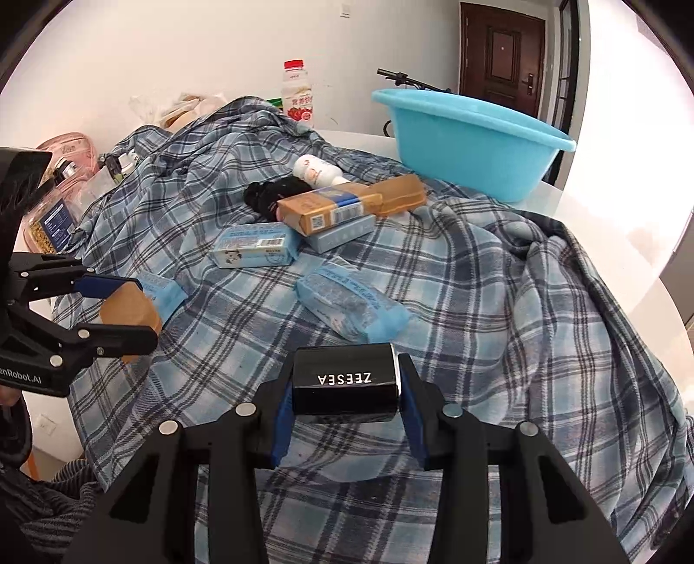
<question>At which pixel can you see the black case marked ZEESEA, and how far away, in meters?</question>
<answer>(344, 383), 0.093 m</answer>
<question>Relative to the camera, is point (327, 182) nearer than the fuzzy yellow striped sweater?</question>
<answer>fuzzy yellow striped sweater not visible</answer>
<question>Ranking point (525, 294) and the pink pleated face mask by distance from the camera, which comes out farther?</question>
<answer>not in the image</answer>
